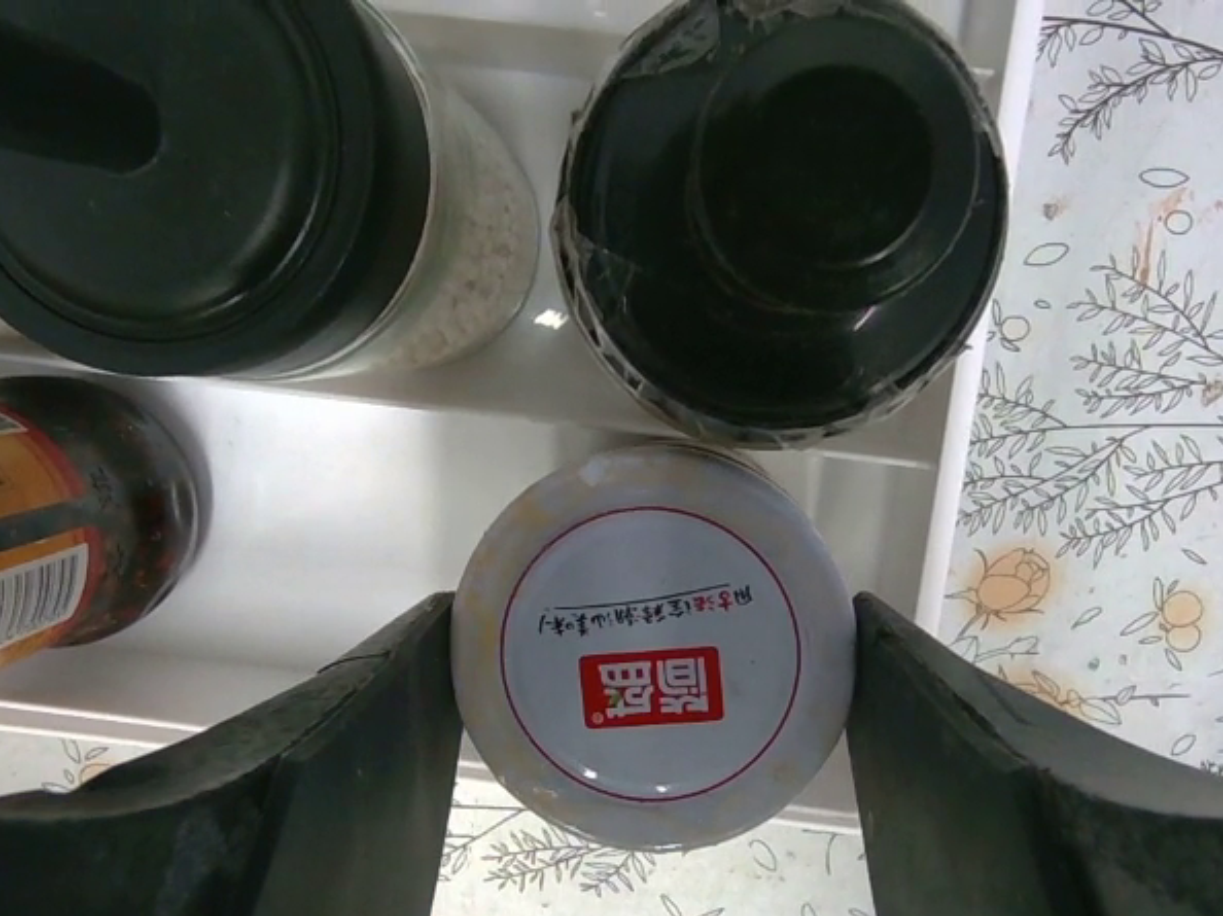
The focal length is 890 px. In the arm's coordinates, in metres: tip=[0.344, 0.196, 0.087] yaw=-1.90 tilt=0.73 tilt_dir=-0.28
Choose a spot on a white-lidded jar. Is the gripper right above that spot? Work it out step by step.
White-lidded jar: pixel (653, 622)
Spot straight below the gripper: (654, 613)
Gap right in the picture ≈ 0.002 m
Gap up in the picture ≈ 0.005 m
Picture right, in the arm's axes = (cos(yaw), sin(yaw)) = (cos(-1.90), sin(-1.90)) = (-0.323, -0.946)
Picture up, in the arm's axes = (-sin(yaw), cos(yaw)) = (0.946, -0.323)
Move = gap right * picture right + gap up * picture up = 0.002 * (-0.323, -0.946) + 0.005 * (0.946, -0.323) = (0.004, -0.004) m
New position = tip + move = (0.344, 0.196) + (0.004, -0.004) = (0.348, 0.192) m
Length of the move = sqrt(0.004^2 + (-0.004)^2) = 0.006 m
Lined up (within 0.02 m)? 0.006 < 0.02, so yes
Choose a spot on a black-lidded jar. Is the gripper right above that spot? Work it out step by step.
Black-lidded jar: pixel (781, 210)
Spot straight below the gripper: (654, 613)
Gap right in the picture ≈ 0.016 m
Gap up in the picture ≈ 0.055 m
Picture right, in the arm's axes = (cos(yaw), sin(yaw)) = (cos(-1.90), sin(-1.90)) = (-0.323, -0.946)
Picture up, in the arm's axes = (-sin(yaw), cos(yaw)) = (0.946, -0.323)
Move = gap right * picture right + gap up * picture up = 0.016 * (-0.323, -0.946) + 0.055 * (0.946, -0.323) = (0.047, -0.033) m
New position = tip + move = (0.344, 0.196) + (0.047, -0.033) = (0.391, 0.163) m
Length of the move = sqrt(0.047^2 + (-0.033)^2) = 0.057 m
Lined up (within 0.02 m)? 0.057 >= 0.02, so no
